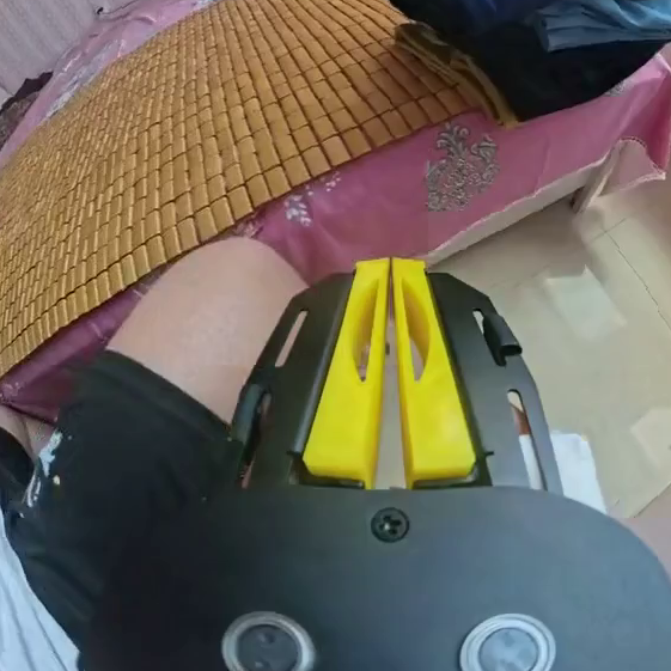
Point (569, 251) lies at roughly 76 cm from the camera.
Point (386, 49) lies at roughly 36 cm from the camera.
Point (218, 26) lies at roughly 55 cm from the camera.
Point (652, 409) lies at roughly 62 cm from the camera.
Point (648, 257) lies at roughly 68 cm from the camera.
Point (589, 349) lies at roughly 70 cm from the camera.
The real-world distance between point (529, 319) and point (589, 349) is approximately 18 cm.
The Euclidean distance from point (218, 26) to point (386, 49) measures 51 cm.
